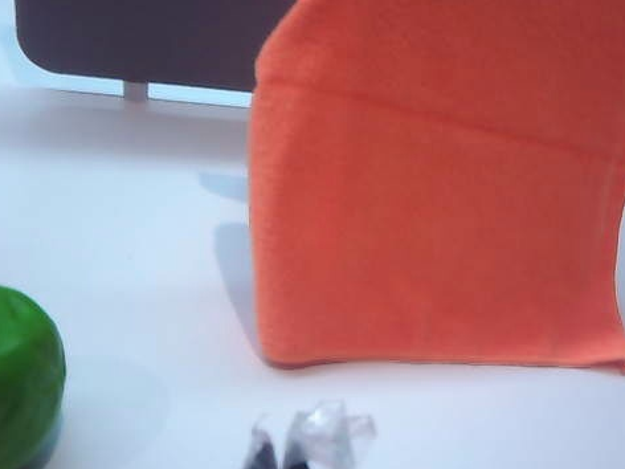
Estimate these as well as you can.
Query: How far into the scene is the cloth at 445,175, counting from the camera in cm? Digits only.
Result: 34.3
Query: Estimate how far from the lens the spot at 550,439 is. (in cm) Digits only.
Result: 32.6
Query: Let me know whether the spot at 244,76 is farther from the camera than 30 cm. Write 1 for yes and 0 for no.
Result: 1
Query: Say the depth of the spot at 78,54. (in cm) Digits only.
Result: 56.2
Query: Depth reading at the spot at 37,215 in cm? Digits only.
Result: 41.6
